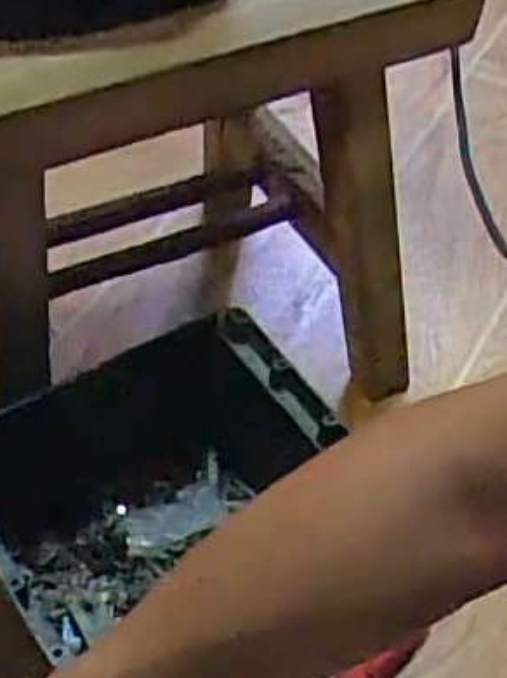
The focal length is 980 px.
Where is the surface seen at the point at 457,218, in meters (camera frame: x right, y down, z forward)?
(0.213, -0.124, 1.084)

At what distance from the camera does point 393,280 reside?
0.770 metres

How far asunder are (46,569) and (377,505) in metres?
0.330

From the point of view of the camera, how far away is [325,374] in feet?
2.704

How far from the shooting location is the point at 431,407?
1.273 ft

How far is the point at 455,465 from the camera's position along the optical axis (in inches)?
14.58

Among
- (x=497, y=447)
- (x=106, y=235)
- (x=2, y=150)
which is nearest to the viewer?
(x=497, y=447)

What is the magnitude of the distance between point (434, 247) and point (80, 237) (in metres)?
0.464

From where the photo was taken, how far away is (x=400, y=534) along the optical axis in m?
0.375

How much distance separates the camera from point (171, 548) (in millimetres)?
638

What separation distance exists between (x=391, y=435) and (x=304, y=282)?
52.8 cm

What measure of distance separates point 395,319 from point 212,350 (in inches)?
8.49

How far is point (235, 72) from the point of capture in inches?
21.77

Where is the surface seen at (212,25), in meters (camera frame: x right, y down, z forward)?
(-0.023, -0.162, 0.544)

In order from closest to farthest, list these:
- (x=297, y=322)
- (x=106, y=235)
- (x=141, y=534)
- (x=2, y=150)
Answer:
(x=2, y=150), (x=141, y=534), (x=106, y=235), (x=297, y=322)

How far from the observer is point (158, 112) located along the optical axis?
1.768 ft

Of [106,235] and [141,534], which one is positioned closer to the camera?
[141,534]

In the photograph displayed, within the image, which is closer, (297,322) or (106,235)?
(106,235)

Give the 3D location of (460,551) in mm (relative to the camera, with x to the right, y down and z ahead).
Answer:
(79, 81, 374)

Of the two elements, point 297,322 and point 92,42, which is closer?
point 92,42

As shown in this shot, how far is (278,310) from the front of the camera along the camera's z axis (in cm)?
88.7

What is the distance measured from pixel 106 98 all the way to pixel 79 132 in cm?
2.4

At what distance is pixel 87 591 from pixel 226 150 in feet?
1.128
